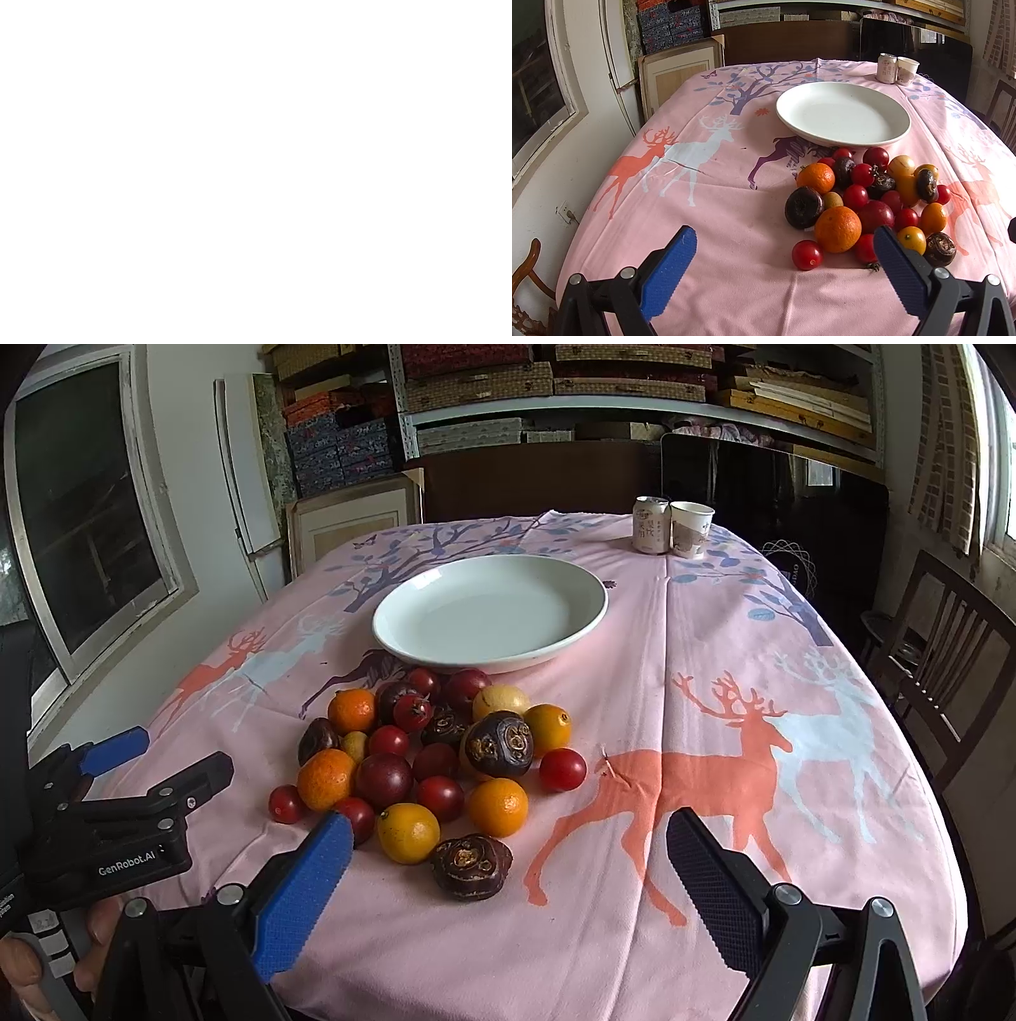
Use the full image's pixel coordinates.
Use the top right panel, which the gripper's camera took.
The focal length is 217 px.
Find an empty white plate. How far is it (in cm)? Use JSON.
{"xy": [843, 116], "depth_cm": 41.1}
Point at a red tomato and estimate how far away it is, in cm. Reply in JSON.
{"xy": [806, 255], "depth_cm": 18.3}
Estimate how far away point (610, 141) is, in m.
1.045
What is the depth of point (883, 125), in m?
0.381
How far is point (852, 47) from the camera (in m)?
1.179
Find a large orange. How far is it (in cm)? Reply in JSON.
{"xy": [837, 229], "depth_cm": 18.6}
